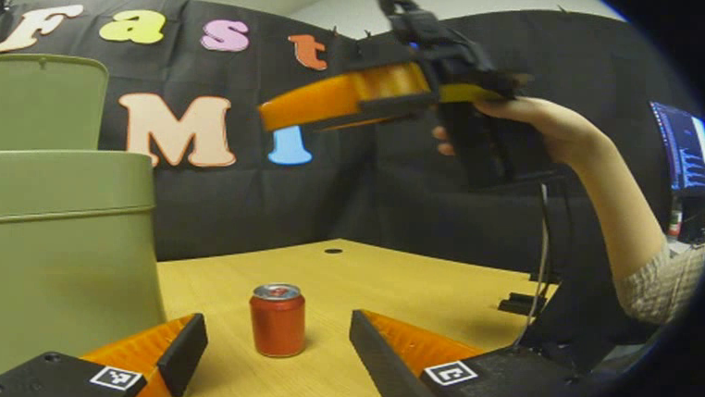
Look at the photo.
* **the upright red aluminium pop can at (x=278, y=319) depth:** 29 cm.
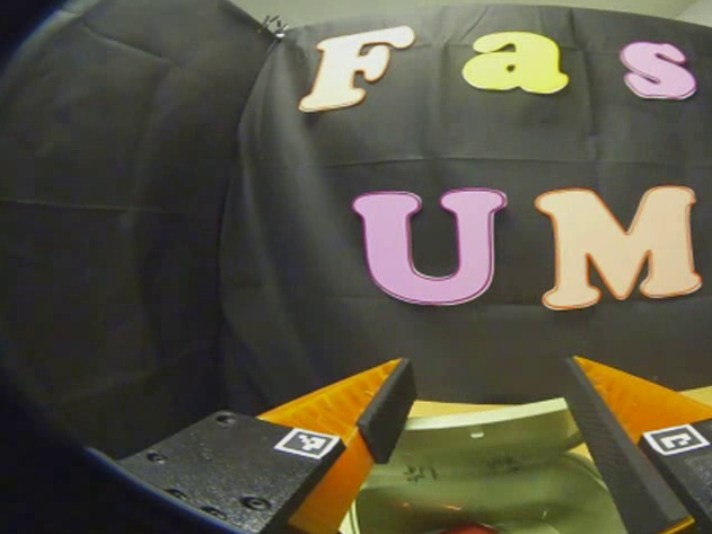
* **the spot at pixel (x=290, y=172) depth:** 88 cm.
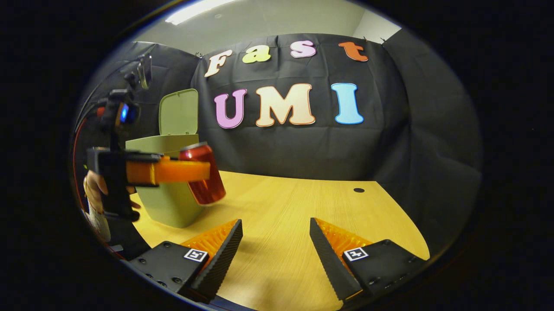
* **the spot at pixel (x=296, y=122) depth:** 77 cm.
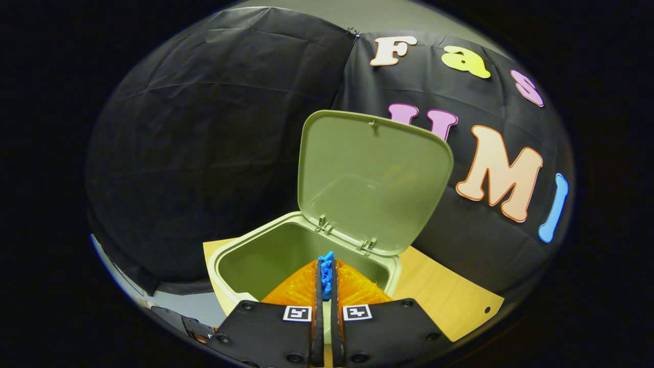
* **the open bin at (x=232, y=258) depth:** 17 cm.
